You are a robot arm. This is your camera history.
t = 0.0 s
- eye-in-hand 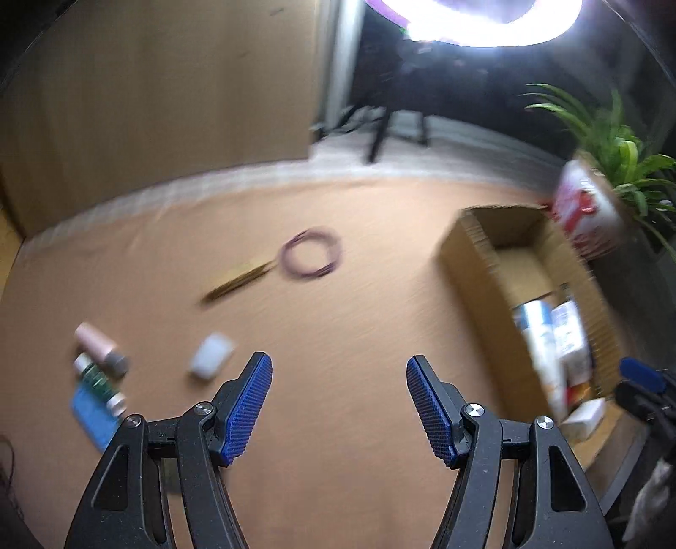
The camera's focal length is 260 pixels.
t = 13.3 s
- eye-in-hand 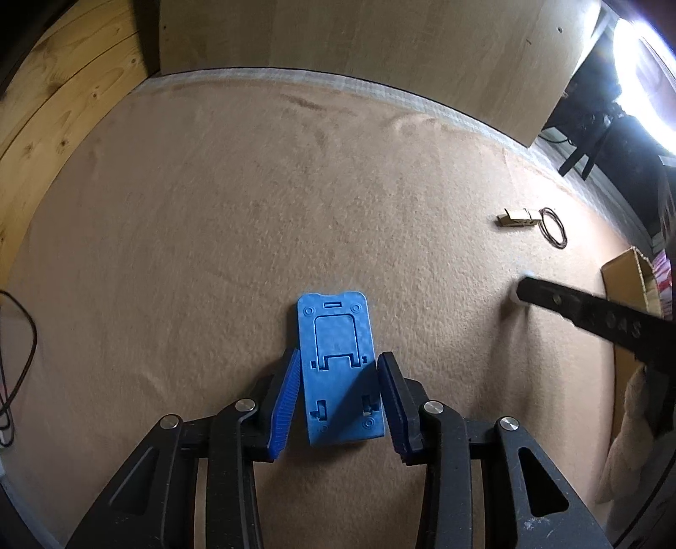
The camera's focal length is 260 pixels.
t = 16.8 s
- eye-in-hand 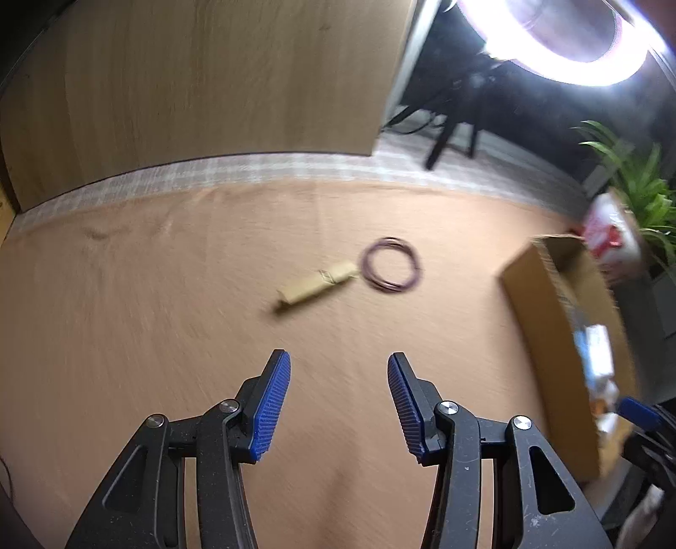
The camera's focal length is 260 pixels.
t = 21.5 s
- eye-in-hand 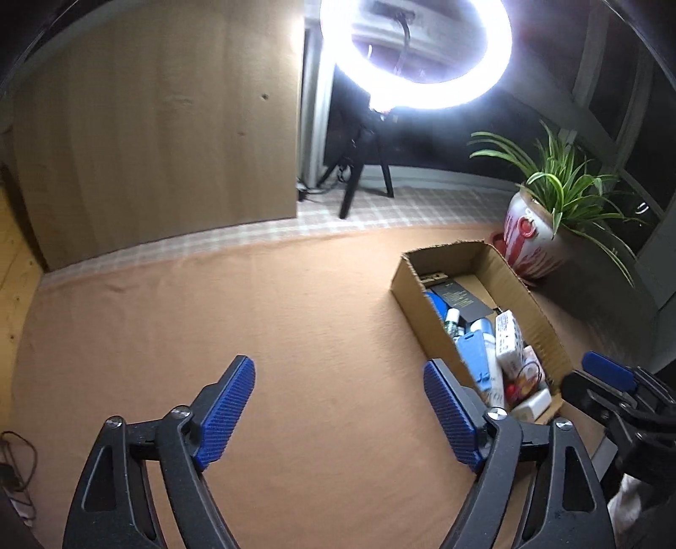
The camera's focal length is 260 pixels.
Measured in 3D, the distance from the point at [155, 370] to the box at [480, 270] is 47.4 cm.
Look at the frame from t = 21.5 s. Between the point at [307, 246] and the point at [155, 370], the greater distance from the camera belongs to the point at [307, 246].
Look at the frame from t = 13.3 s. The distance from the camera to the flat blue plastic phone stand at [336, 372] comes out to 11.8 cm.
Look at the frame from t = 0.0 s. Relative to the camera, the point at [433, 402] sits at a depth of 8.1 cm.
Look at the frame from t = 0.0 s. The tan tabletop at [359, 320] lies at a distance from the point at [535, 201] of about 43.1 cm.
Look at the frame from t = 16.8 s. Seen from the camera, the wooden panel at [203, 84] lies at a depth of 17.4 cm.
